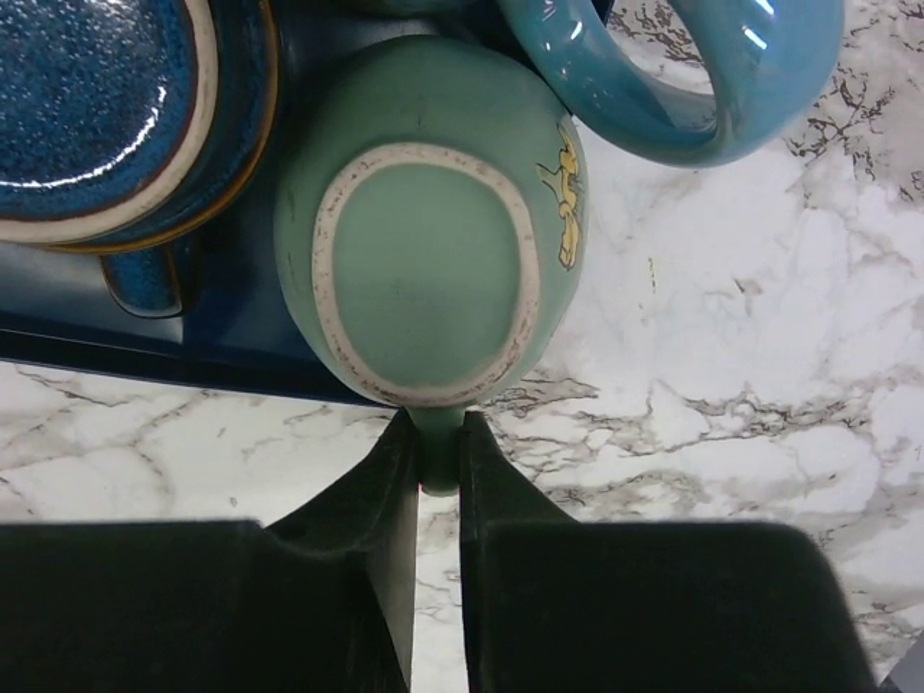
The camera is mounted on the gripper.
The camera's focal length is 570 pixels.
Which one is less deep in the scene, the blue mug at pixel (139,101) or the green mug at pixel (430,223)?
Looks like the blue mug.
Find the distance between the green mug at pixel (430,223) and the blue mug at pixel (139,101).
It's about 4.5 cm.
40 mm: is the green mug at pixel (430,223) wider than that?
yes
